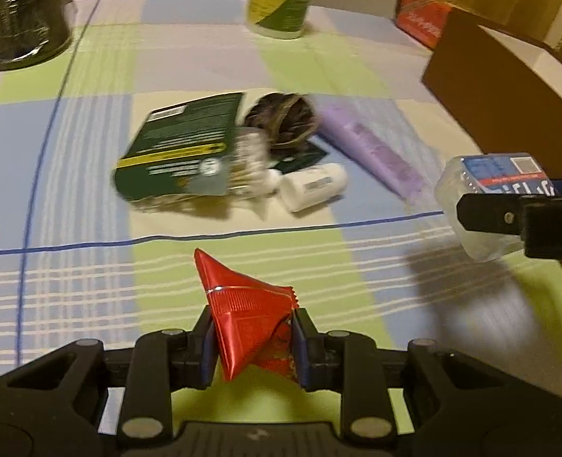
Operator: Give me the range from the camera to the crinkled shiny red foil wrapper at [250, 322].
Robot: 13.5 cm.
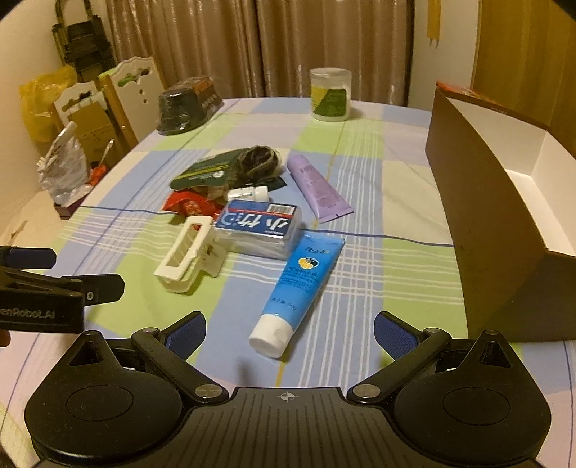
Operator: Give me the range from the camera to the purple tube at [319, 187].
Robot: 31.6 cm.
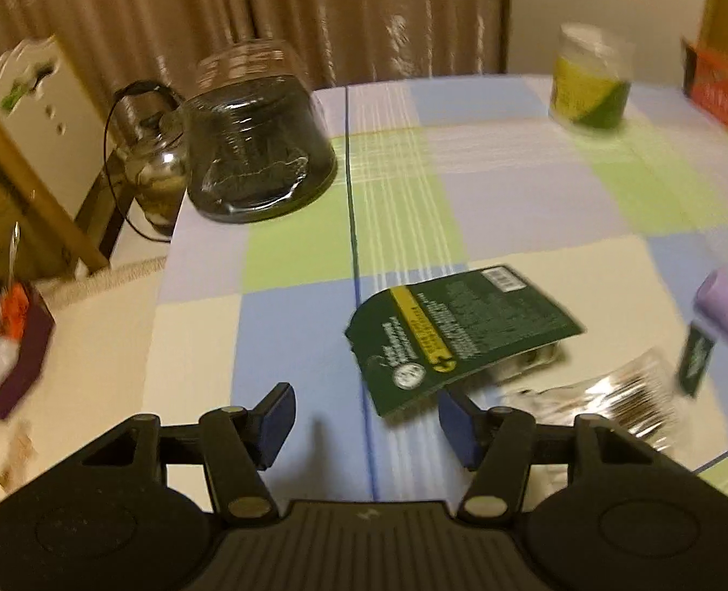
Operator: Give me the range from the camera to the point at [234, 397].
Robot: 21.2 cm.
